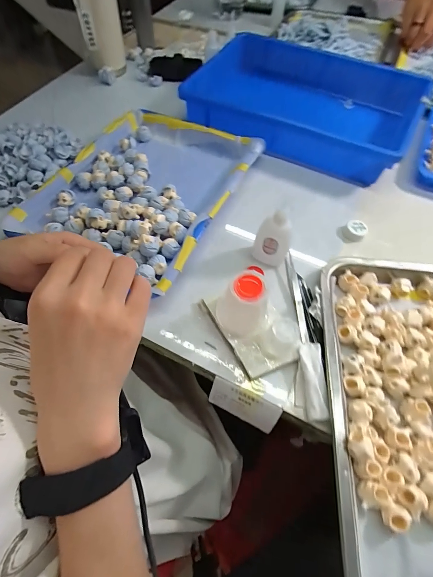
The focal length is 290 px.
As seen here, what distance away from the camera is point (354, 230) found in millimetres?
413

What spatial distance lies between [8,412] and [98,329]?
0.082 m

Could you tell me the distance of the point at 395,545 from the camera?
0.247 metres

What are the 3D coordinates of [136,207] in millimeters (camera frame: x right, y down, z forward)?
(-110, -108, 386)

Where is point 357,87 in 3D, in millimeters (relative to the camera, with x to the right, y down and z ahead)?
(266, -384, 589)

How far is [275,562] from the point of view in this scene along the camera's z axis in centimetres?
41.2

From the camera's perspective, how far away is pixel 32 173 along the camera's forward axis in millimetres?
422

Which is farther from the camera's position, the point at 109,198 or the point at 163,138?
the point at 163,138

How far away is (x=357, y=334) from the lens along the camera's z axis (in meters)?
0.329

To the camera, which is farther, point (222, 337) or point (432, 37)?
point (432, 37)

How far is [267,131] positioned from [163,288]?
0.316 metres

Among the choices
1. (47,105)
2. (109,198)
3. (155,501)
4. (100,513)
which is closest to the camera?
(100,513)

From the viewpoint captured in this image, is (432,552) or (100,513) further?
(432,552)

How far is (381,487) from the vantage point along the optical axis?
0.252 meters

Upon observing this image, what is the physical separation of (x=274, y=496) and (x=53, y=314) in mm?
453

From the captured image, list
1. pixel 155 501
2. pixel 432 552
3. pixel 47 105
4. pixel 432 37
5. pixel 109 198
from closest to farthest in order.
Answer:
pixel 432 552, pixel 155 501, pixel 109 198, pixel 47 105, pixel 432 37

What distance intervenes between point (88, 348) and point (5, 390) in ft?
0.238

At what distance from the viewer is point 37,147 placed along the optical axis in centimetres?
44.9

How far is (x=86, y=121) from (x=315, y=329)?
2.117 feet

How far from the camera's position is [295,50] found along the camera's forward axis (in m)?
0.566

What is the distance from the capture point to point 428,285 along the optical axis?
0.363 m

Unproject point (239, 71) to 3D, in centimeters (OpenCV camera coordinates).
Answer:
(4.3, -43.3, 59.6)

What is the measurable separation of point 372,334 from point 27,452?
1.076 ft
